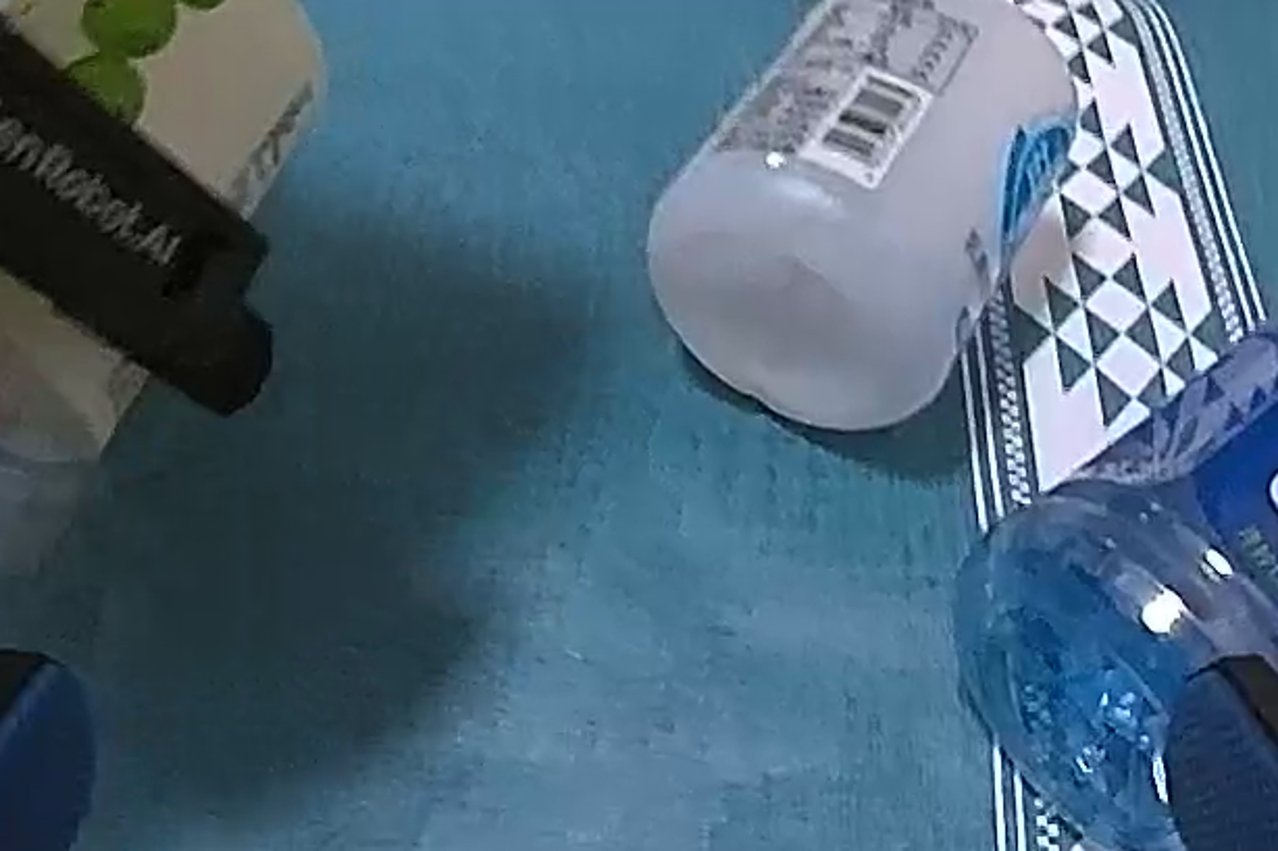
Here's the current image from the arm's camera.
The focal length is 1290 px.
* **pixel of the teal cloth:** [535, 762]
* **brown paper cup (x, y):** Not in view.
